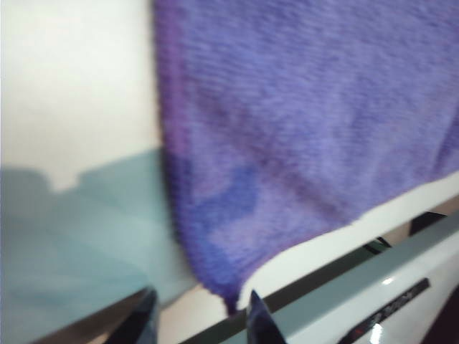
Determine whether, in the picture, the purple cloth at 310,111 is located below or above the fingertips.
above
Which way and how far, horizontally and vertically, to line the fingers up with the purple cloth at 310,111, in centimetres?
right 3.2 / up 4.8
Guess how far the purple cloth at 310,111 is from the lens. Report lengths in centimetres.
9.9
